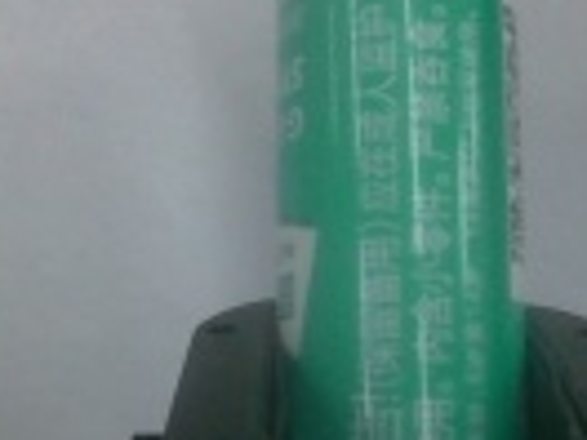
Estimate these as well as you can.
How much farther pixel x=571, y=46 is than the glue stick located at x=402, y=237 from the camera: 0.066 metres.
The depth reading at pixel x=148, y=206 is 0.143 metres.
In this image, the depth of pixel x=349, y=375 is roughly 0.082 metres.
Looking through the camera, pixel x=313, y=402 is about 0.083 metres away.
